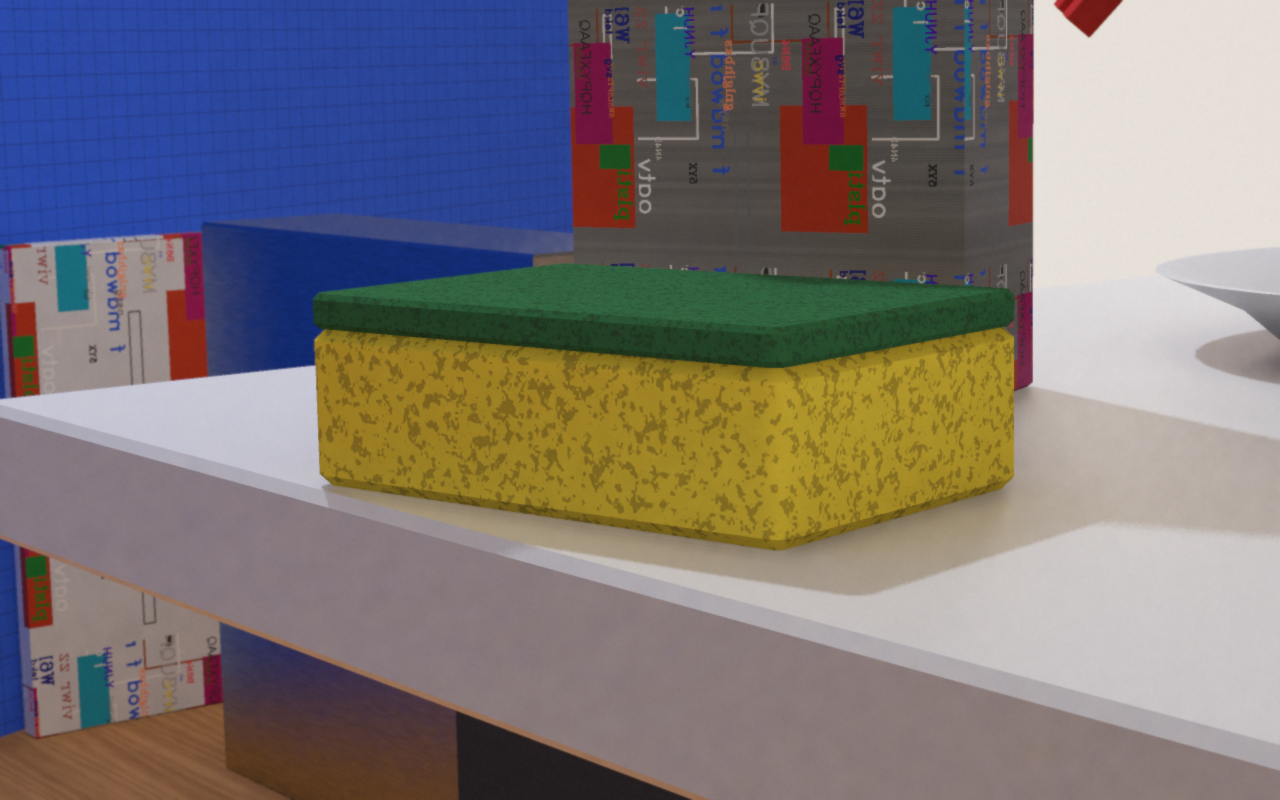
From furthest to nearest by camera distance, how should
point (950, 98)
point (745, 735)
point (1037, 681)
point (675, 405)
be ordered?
point (950, 98), point (675, 405), point (745, 735), point (1037, 681)

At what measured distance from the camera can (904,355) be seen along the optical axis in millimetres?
373

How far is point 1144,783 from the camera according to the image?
0.873 ft

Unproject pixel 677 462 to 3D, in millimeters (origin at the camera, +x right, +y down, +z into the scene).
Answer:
(6, 9, 362)

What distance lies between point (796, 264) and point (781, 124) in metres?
0.029

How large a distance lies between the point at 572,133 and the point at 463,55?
4.015m

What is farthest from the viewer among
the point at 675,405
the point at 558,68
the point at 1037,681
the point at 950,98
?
the point at 558,68

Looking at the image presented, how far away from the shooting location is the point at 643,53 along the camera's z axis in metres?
0.510

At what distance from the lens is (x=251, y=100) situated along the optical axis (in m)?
3.977

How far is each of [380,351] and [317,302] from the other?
0.017 metres

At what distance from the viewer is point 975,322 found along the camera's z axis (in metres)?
0.386

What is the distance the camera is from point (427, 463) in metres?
0.397

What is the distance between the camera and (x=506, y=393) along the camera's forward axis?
0.384 meters

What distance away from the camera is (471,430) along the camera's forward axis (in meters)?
0.390

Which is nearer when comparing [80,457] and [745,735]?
[745,735]

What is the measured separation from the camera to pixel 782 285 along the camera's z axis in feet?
1.341

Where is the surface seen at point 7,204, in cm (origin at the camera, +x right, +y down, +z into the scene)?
(-91.8, -28.4, 352.6)

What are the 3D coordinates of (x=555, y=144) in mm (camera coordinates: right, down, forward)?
(-166, -501, 4766)

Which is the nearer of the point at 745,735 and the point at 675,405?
the point at 745,735

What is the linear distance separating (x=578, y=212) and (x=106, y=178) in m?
3.287

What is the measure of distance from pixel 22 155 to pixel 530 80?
53.16 inches

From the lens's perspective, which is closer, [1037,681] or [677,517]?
[1037,681]

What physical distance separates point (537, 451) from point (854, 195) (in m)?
0.134
